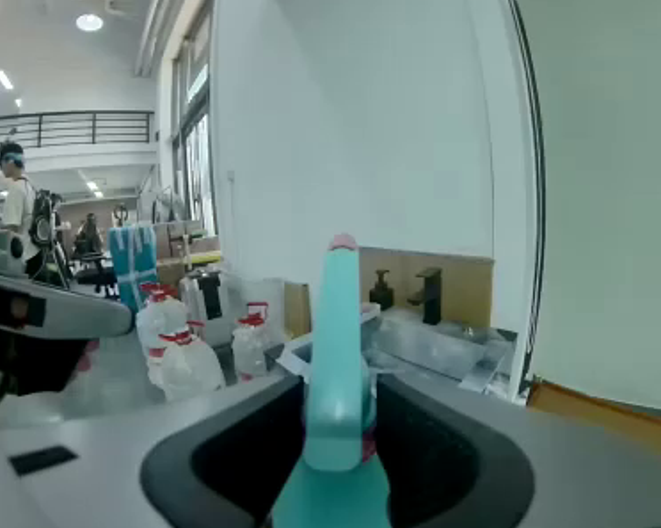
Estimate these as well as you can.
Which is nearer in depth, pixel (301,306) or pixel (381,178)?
Pixel (381,178)
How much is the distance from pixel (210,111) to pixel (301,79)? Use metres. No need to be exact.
1.4 meters
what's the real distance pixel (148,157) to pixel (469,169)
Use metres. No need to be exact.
6.2 meters
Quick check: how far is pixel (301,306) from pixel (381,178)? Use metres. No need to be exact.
0.9 meters
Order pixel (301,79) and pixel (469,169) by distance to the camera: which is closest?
Pixel (469,169)
